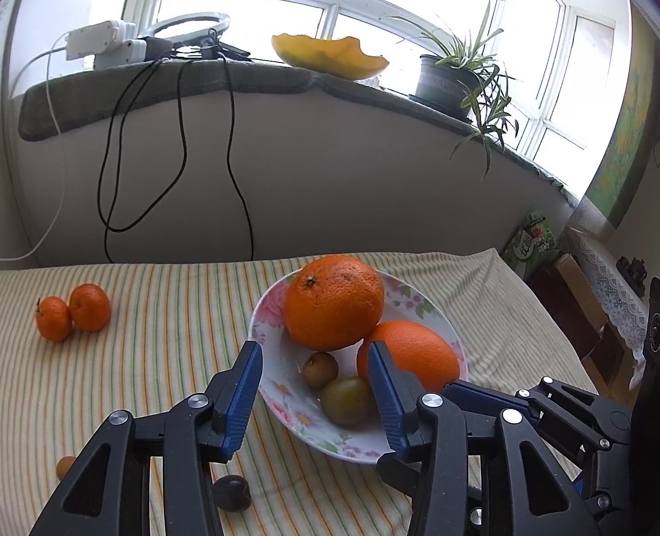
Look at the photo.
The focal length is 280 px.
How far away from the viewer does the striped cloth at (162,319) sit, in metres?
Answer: Maybe 0.20 metres.
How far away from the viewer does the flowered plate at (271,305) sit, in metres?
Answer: Maybe 0.21 metres.
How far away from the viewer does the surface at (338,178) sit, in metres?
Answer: Maybe 0.42 metres.
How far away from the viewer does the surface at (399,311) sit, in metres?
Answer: Maybe 0.25 metres.
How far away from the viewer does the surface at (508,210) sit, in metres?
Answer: Maybe 0.64 metres.
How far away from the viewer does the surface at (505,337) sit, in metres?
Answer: Maybe 0.29 metres.
